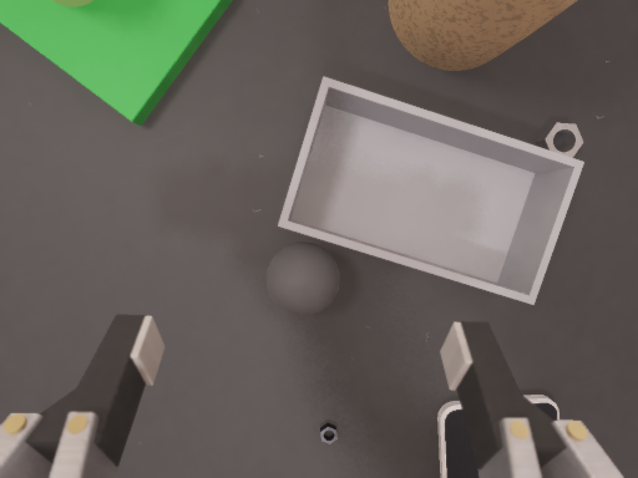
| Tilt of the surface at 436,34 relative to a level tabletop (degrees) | 87 |
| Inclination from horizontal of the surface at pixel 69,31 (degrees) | 0 |
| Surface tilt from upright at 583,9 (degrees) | 90 |
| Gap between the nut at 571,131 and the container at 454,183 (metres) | 0.006 |
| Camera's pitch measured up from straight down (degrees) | 5 |
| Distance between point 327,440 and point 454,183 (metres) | 0.170 |
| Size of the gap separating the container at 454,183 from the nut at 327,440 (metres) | 0.109 |
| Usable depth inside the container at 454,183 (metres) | 0.035 |
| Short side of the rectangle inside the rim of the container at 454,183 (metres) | 0.067 |
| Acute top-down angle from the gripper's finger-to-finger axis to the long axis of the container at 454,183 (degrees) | 16 |
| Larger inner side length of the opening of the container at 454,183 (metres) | 0.128 |
